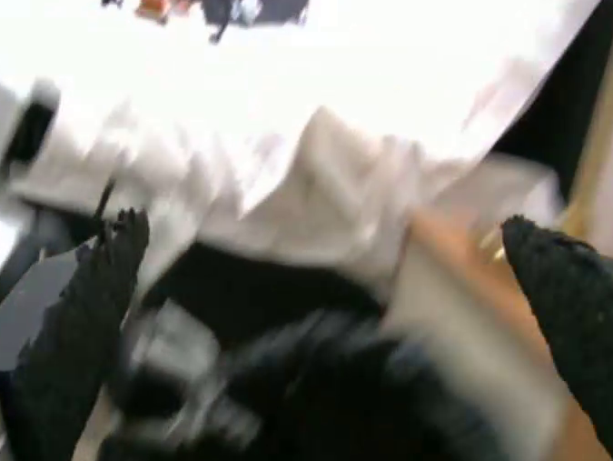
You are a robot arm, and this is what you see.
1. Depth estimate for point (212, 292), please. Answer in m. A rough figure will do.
It's roughly 0.77 m from the lens.
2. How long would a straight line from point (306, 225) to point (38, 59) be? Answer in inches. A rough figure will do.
~17 in
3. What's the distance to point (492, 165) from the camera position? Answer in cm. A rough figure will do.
I'd say 84 cm.
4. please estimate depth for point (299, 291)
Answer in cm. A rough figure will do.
79 cm from the camera.
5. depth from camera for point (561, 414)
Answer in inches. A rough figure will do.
Approximately 15 in.
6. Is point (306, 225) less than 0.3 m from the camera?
no
